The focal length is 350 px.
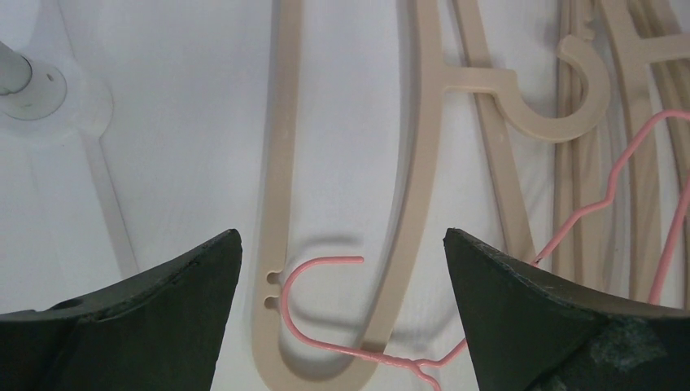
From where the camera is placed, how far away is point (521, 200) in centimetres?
24.3

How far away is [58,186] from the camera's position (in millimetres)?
203

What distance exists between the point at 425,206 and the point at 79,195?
0.696 feet

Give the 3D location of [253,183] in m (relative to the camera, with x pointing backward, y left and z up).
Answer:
(-0.232, 0.062, 0.009)

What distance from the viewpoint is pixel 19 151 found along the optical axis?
22.2cm

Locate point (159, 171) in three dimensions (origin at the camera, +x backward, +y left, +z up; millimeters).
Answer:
(-228, 123, 17)

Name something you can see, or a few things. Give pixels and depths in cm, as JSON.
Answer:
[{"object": "pink hook", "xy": [325, 261], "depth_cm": 22.5}]

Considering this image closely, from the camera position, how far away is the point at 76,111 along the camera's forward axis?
205 millimetres

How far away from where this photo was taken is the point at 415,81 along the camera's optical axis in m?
0.251

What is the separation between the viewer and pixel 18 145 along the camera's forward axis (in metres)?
0.223

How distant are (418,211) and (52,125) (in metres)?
0.227

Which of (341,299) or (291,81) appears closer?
(341,299)

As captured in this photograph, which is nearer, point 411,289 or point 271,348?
point 271,348

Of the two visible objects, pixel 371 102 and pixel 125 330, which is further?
pixel 371 102

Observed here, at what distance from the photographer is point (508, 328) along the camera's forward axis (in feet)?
0.302

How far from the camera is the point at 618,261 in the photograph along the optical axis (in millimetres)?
243

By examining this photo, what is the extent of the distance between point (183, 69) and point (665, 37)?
35.8cm

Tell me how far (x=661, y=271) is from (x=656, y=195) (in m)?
0.055
